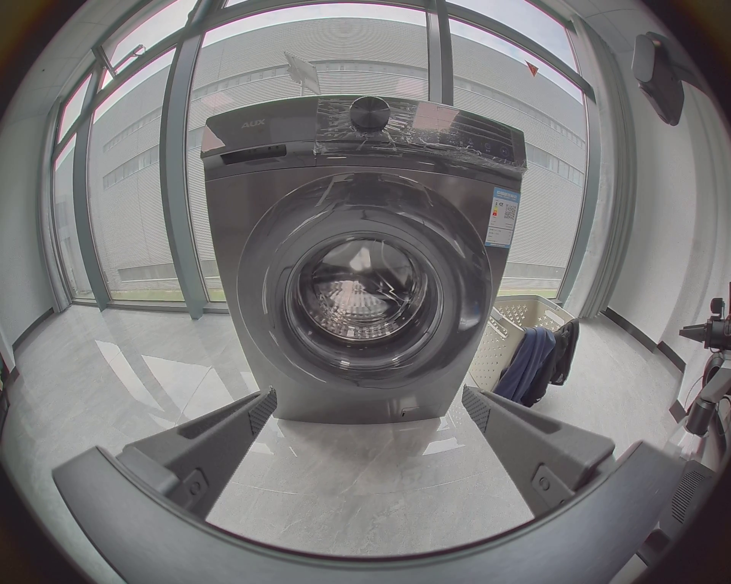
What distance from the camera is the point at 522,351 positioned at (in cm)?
48.6

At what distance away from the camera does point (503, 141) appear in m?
0.25

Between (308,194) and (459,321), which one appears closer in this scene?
(308,194)

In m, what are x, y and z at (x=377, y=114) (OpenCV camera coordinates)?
(0.018, -0.261, 0.230)

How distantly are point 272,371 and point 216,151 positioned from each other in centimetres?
49.0

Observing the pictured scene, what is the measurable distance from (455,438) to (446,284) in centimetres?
55.7

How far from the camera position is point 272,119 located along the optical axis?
228 mm

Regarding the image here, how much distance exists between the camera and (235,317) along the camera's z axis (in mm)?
384

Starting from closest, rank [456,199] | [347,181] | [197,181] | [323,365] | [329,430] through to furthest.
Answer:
[347,181] < [456,199] < [323,365] < [329,430] < [197,181]

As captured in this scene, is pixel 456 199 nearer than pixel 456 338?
Yes

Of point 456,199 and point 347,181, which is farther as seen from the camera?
point 456,199

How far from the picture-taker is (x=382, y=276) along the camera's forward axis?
37.3 cm

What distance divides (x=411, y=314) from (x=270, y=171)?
375mm

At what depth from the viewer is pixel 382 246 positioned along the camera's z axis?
1.102ft

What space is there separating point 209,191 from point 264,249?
161 mm

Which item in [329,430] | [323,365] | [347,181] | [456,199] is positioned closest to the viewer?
[347,181]

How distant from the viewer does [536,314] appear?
744mm

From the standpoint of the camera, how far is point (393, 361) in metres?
0.43

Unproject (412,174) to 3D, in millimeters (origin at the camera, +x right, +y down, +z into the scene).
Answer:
(75, -184, 278)

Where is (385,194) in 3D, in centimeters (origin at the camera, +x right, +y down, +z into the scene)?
(3.0, -14.4, 27.3)

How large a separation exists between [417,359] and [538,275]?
1.59 metres

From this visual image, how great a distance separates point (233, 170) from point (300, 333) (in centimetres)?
34.0

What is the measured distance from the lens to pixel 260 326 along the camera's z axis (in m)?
0.36
